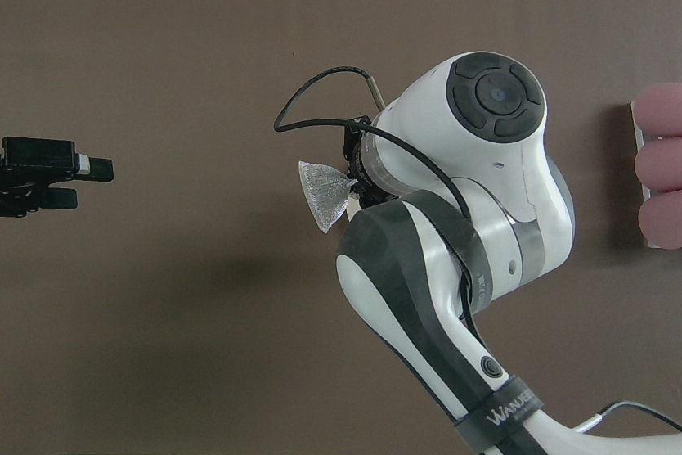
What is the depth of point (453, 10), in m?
0.89
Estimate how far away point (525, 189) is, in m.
0.40
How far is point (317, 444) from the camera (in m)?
0.81
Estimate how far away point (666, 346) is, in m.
0.83
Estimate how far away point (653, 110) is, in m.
0.77
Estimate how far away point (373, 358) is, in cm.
83.0
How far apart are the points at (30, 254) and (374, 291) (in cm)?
62.8
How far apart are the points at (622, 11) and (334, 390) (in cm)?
73.8
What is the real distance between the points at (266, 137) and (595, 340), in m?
0.58
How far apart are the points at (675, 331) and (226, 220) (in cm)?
69.4
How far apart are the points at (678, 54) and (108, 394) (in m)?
1.01
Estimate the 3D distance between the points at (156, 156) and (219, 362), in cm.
32.4
